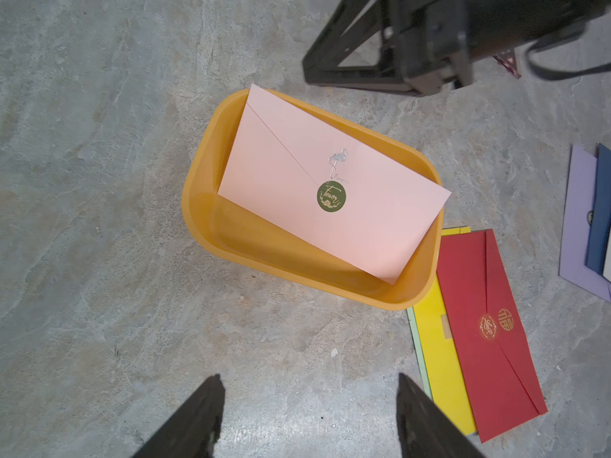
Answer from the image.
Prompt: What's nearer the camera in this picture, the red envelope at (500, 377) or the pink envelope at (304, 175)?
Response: pink envelope

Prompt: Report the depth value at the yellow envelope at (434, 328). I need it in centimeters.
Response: 30.3

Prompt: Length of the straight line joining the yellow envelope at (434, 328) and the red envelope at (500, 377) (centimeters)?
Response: 9.9

